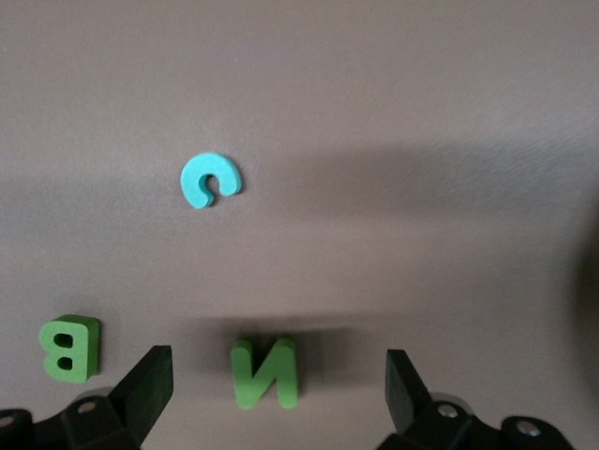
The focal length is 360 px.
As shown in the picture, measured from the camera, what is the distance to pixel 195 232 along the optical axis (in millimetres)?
170

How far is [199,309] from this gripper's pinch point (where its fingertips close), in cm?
4.7

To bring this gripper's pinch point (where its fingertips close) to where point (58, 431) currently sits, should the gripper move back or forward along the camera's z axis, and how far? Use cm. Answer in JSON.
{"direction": "back", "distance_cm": 6.5}

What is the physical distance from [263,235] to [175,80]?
0.261 ft

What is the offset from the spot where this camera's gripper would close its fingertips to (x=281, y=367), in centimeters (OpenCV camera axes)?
(0.1, 0.2, 0.3)

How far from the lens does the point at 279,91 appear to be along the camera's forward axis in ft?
0.522

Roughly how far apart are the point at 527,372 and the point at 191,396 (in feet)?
0.539

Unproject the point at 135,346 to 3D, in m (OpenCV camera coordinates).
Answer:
(-0.084, 0.059, 0.180)

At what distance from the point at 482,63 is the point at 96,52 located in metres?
0.169

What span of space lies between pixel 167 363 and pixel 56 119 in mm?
122

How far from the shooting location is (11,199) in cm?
17.2

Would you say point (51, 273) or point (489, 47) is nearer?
point (489, 47)

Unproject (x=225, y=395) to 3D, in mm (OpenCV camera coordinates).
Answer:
(-39, 83, 181)

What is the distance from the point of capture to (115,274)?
175mm

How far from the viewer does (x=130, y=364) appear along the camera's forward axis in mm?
182

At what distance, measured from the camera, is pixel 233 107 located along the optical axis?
0.161m

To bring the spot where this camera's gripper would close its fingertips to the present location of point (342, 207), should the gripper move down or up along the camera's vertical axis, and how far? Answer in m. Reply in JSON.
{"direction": "up", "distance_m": 0.072}

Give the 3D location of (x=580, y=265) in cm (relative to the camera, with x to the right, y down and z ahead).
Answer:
(12.6, 1.7, 16.3)

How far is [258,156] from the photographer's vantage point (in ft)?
0.536

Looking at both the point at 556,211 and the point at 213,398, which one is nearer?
the point at 556,211

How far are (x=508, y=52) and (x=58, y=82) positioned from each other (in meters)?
0.199

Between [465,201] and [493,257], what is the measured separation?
29 millimetres

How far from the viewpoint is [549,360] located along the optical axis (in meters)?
0.170

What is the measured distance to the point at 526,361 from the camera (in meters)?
0.170
